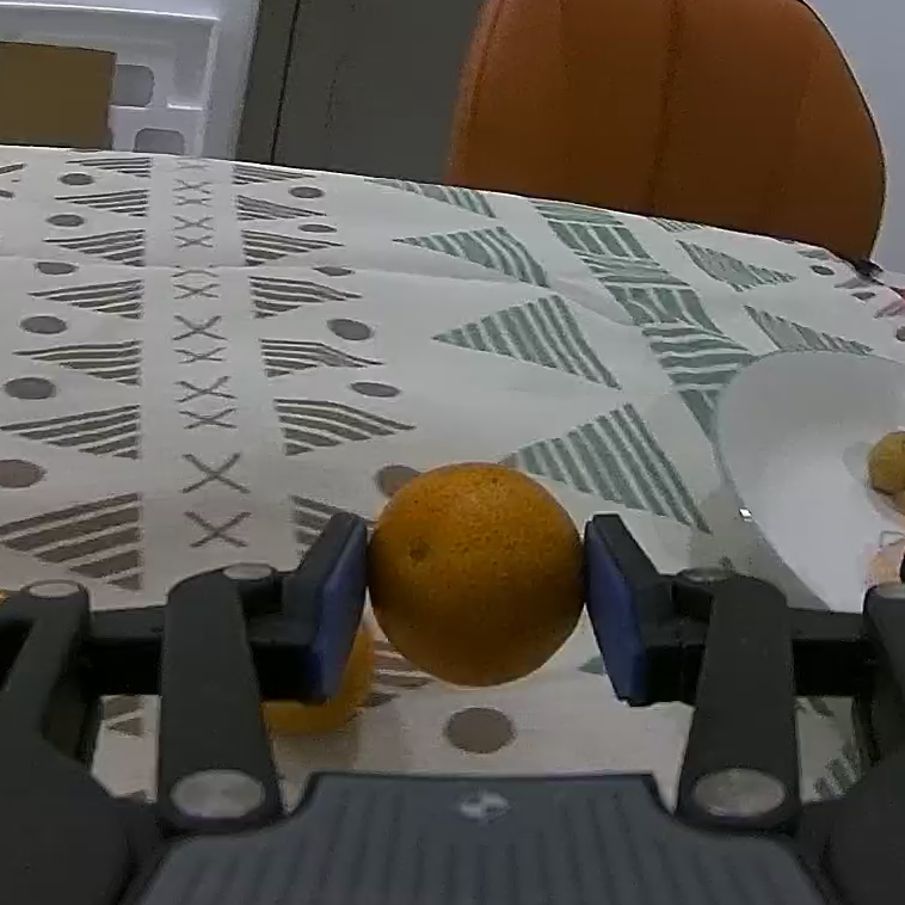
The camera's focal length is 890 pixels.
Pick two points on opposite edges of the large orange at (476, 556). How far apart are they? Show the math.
True span ≈ 3.7 cm
Edges: (476, 463), (476, 687)
Span in the image = 687 − 463 = 224 px
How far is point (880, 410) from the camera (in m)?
0.365
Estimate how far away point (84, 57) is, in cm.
147.3
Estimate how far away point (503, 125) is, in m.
0.693
